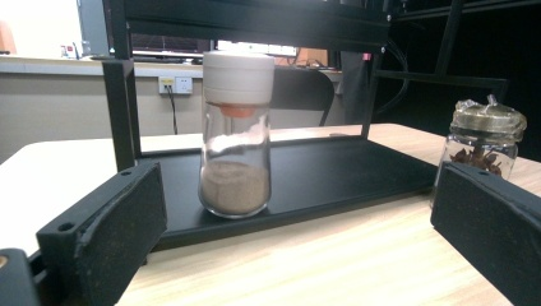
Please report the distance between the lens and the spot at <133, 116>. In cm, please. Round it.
It's roughly 37 centimeters from the lens.
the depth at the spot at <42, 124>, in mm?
The camera is 1510 millimeters from the spot at <42, 124>.
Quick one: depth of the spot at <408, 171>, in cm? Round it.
Somewhere near 46 centimeters.
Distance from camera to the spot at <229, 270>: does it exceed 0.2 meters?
Yes.
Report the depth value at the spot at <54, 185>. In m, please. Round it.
Estimated at 0.38 meters.
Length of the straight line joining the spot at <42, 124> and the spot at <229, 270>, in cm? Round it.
I get 178 centimeters.
